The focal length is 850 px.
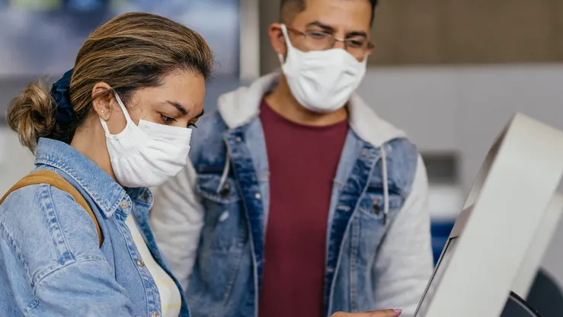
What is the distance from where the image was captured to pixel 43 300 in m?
0.83

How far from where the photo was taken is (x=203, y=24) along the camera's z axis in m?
3.80

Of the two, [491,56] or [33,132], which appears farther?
[491,56]

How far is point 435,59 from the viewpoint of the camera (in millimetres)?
4350

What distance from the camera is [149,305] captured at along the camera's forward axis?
99 centimetres

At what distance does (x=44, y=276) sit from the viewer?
0.83m

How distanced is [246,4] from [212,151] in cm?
227

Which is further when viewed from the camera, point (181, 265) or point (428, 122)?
point (428, 122)

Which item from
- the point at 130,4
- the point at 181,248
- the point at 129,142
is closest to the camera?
the point at 129,142

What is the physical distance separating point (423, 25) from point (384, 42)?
22cm

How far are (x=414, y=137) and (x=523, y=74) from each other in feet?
1.96

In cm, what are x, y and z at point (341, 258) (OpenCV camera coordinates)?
(11, 19, 159)

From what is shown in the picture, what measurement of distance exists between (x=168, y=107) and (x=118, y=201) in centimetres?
14

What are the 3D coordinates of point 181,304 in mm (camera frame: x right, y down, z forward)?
(-131, 191, 1101)

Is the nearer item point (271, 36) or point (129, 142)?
point (129, 142)

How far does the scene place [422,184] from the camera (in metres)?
1.68

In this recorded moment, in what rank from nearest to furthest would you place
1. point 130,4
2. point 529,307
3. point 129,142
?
point 529,307
point 129,142
point 130,4

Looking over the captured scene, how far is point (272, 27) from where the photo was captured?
175 centimetres

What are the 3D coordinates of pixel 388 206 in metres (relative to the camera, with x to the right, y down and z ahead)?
(0.20, 0.09, 1.62)

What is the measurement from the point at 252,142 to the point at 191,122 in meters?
0.53

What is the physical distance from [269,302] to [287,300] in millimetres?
34

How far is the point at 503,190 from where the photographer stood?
0.64 m

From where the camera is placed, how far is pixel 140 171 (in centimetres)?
107
